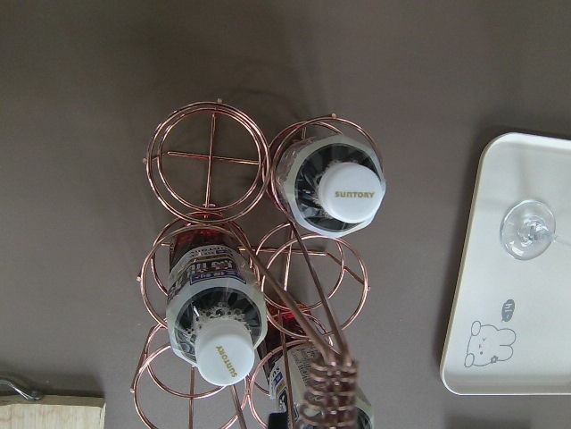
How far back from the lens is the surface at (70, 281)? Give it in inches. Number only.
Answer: 15.8
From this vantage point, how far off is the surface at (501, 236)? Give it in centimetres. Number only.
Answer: 46.8
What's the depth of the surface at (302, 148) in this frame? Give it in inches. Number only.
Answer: 10.6
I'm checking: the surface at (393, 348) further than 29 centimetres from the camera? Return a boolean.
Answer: true
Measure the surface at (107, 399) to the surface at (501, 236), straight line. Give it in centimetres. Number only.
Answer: 46.2
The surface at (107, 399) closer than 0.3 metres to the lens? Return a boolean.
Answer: false
